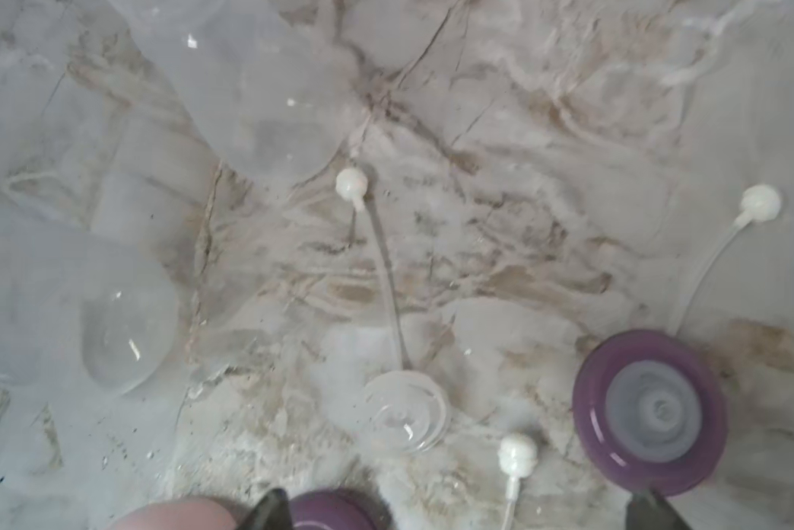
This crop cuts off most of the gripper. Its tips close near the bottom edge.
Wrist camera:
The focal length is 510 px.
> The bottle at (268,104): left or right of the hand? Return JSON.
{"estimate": "left"}
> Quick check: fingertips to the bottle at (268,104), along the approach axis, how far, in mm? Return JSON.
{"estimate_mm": 199}
